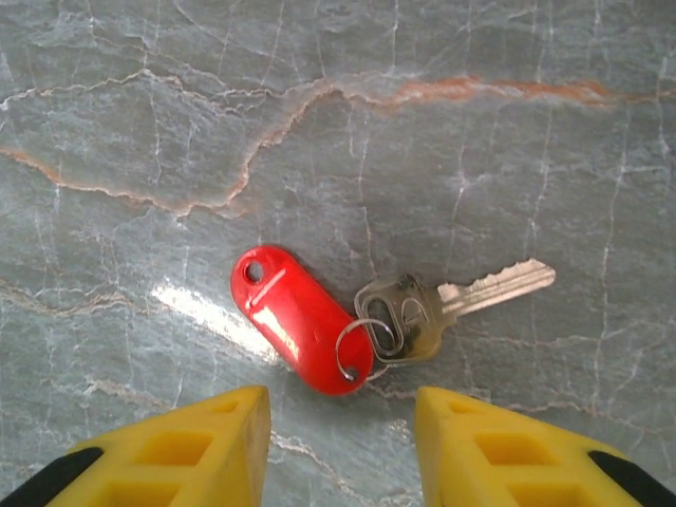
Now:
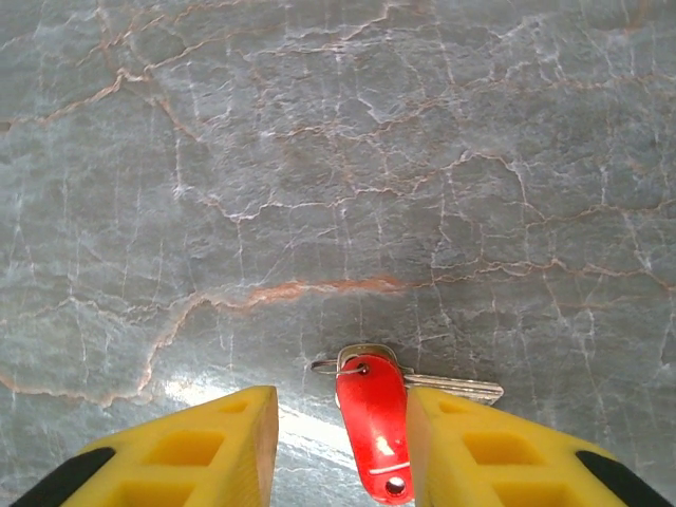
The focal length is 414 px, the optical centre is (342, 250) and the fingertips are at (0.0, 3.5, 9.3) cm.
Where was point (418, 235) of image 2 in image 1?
[650, 31]
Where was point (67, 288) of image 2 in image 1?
[139, 56]
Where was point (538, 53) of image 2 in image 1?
out of view
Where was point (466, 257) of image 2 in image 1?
out of view
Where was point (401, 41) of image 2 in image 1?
out of view
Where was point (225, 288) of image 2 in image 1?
[366, 77]
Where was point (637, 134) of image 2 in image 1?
out of view
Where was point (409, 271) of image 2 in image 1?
[626, 80]
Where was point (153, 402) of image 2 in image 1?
[246, 216]
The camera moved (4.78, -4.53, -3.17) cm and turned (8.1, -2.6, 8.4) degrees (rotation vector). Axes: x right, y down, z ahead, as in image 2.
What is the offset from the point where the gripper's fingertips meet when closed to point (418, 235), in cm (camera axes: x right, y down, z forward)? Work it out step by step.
In image 1: (650, 31)
Lens distortion: small
Corrected for the turn = (650, 31) rotated by (-8.1, 2.6, -8.4) degrees = (627, 54)
Shift in x = 627 - 418 = 209 px
Pixels from centre = 627 - 342 = 285 px
Depth = (focal length * move right - pixels from centre * move ahead) / shift = (414 * 4.78 - 285 * (-3.17)) / 209 = (1978.92 - (-903.45)) / 209 = 2882.37 / 209 = 13.8 cm
Right of the camera = (x - centre x) * depth / focal length = (418 - 342) * 13.8 / 414 = 2.5 cm
Down from the camera = (y - centre y) * depth / focal length = (235 - 250) * 13.8 / 414 = -0.5 cm
Offset = (right, down, depth) - fingertips = (2.5, -0.5, 13.8) - (0.0, 3.5, 9.3) = (2.5, -4.0, 4.5) cm
Would the fingertips close on that exact spot? no
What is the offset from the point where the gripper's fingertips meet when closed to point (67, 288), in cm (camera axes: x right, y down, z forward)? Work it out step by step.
In image 1: (139, 56)
Lens distortion: small
Corrected for the turn = (139, 56) rotated by (-8.1, 2.6, -8.4) degrees = (151, 154)
Shift in y = 154 - 288 = -134 px
Pixels from centre = 154 - 250 = -96 px
Depth = (focal length * move down - pixels from centre * move ahead) / shift = (414 * (-4.53) - (-96) * (-3.17)) / (-134) = (-1875.42 - 304.32) / (-134) = -2179.74 / (-134) = 16.3 cm
Right of the camera: about -11.0 cm
Down from the camera: about 1.5 cm
Offset = (right, down, depth) - fingertips = (-11.0, 1.5, 16.3) - (0.0, 3.5, 9.3) = (-11.0, -2.0, 7.0) cm
Would the fingertips close on that exact spot? no
